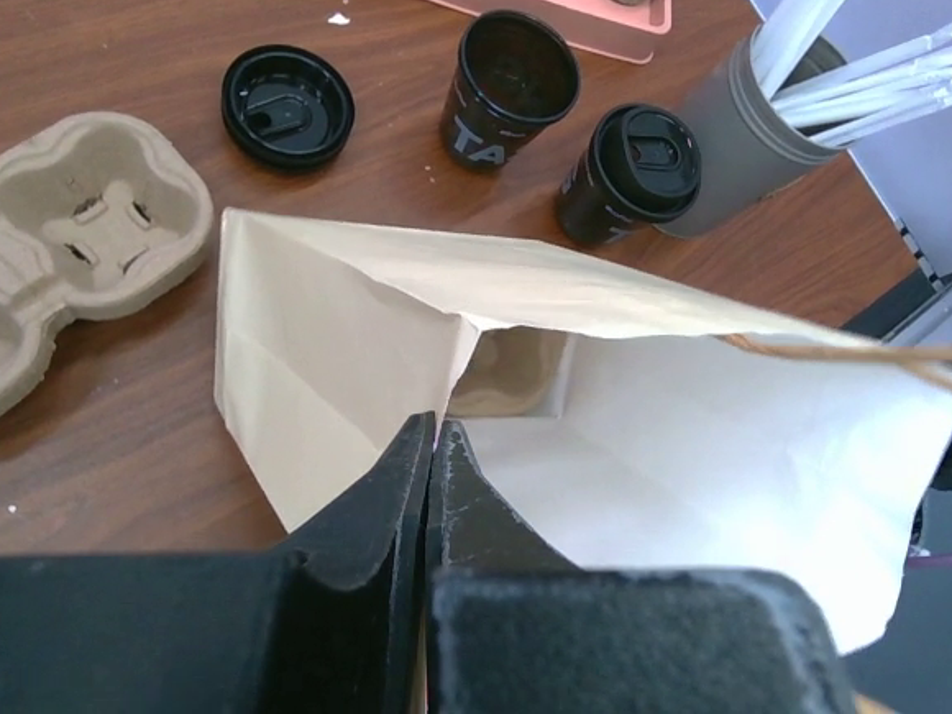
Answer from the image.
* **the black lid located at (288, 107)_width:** 3.5 inches.
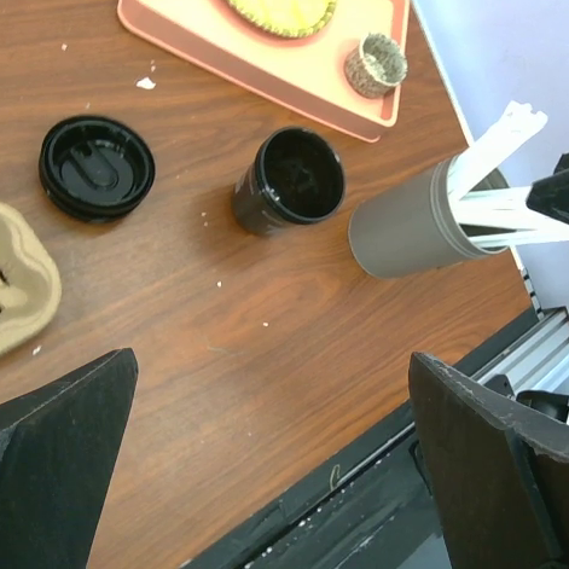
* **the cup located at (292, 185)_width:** 4.3 inches.
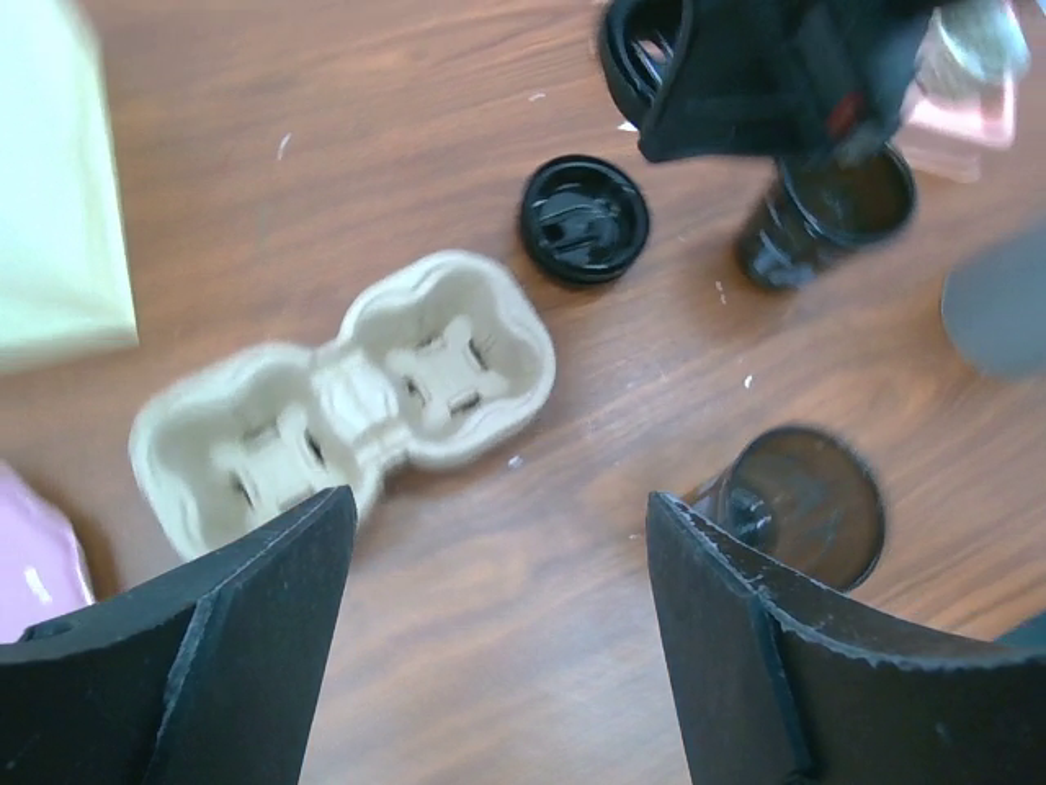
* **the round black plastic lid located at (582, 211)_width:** 3.4 inches.
